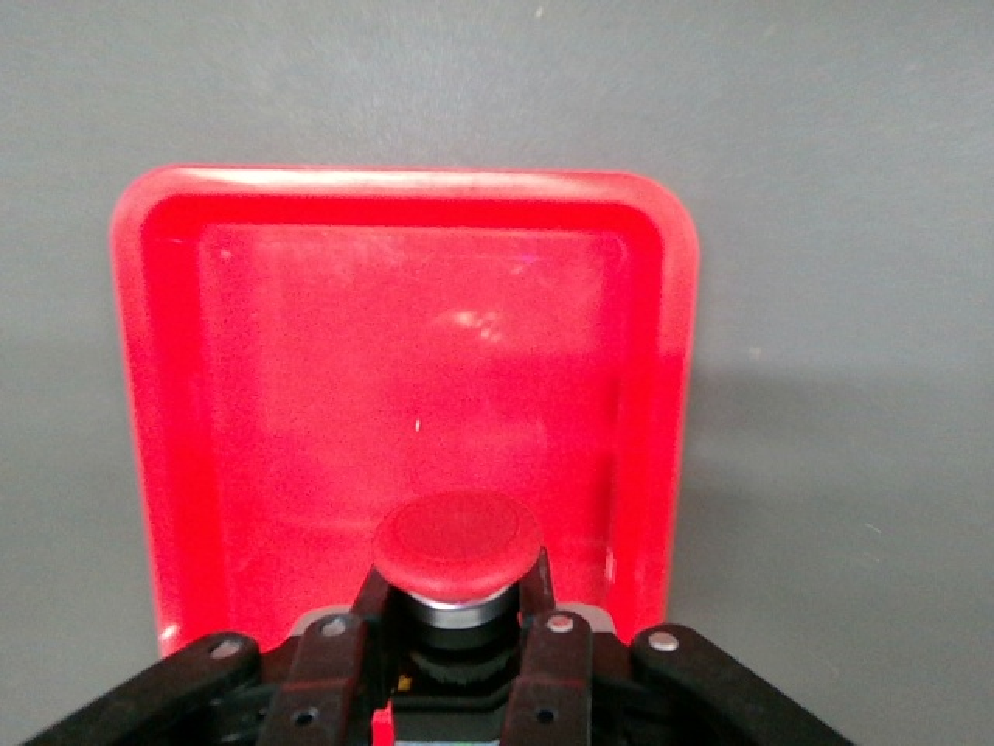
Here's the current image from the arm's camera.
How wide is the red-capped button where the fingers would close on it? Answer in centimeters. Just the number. 3.8
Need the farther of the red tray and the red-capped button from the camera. red tray
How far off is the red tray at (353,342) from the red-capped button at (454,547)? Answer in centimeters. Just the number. 19.3
